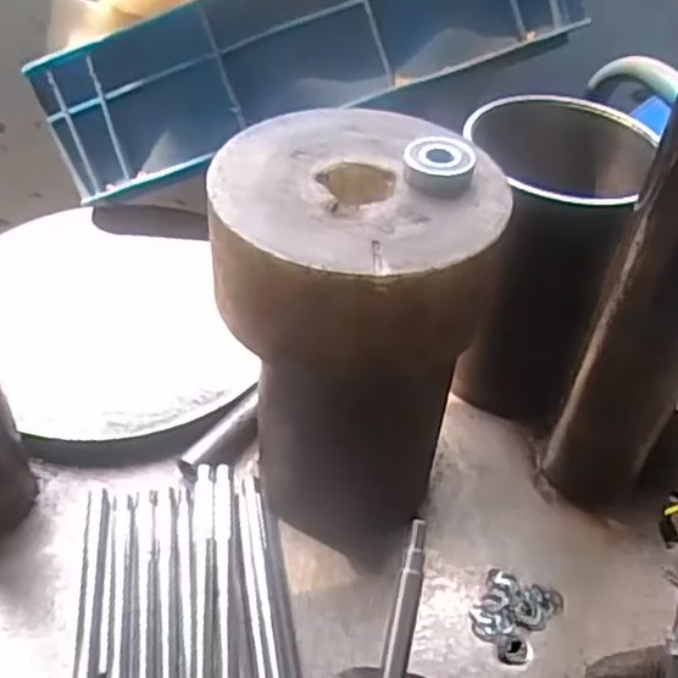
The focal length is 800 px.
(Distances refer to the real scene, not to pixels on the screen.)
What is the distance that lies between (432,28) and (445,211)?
11.65 inches

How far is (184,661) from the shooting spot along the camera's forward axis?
0.418 m

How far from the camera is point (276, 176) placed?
1.291 ft

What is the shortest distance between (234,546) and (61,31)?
0.545 m

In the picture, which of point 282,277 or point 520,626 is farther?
point 520,626

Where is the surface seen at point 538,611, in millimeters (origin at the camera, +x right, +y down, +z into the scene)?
(117, 160, 462)

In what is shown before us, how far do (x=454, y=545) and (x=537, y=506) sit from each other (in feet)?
0.221

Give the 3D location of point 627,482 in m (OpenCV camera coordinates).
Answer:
(0.191, 0.095, 0.524)

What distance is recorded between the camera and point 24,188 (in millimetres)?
983

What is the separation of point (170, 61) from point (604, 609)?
50.4 centimetres

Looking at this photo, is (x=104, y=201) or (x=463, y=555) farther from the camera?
(x=104, y=201)

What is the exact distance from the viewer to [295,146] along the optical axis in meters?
0.415

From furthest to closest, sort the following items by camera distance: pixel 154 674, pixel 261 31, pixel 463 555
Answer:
pixel 261 31 → pixel 463 555 → pixel 154 674

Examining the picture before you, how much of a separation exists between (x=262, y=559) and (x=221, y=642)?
2.18 inches

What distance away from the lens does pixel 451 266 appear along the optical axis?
0.353 m

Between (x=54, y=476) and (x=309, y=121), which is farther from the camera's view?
(x=54, y=476)

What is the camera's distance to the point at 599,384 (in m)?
0.476

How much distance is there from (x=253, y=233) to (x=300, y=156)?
70 millimetres

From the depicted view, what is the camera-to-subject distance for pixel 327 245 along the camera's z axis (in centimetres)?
35.3

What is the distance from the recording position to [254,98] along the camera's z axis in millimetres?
640

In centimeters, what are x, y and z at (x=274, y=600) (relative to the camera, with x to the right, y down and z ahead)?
(-3.6, 14.7, 44.6)

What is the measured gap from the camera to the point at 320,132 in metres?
0.428

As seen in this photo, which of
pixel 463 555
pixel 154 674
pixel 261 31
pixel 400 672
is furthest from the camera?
pixel 261 31
